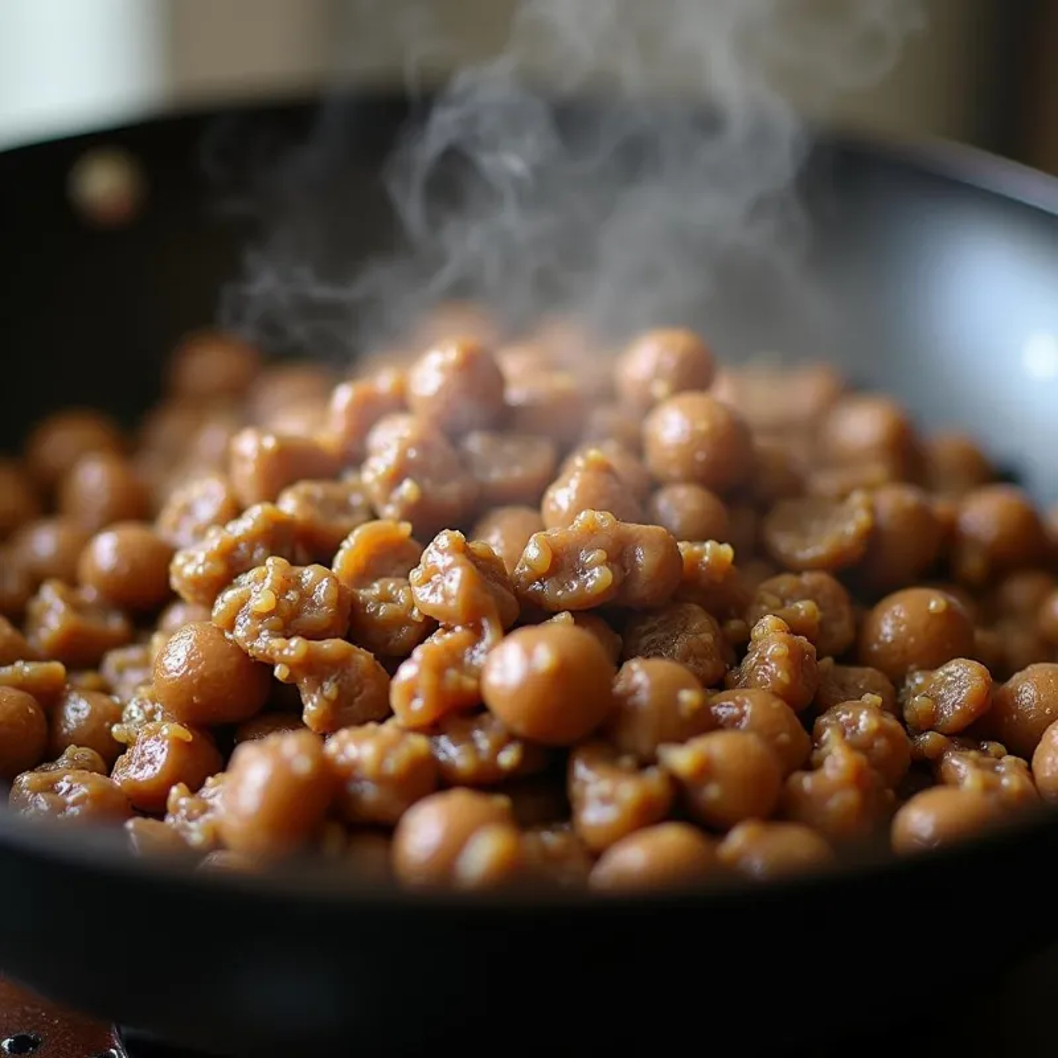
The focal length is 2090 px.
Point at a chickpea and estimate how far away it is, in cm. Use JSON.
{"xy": [549, 683], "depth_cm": 17.8}
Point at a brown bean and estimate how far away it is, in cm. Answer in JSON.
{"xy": [598, 565], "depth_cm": 19.3}
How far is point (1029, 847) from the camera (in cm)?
16.1
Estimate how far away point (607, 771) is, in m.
0.18
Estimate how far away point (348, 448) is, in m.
0.23
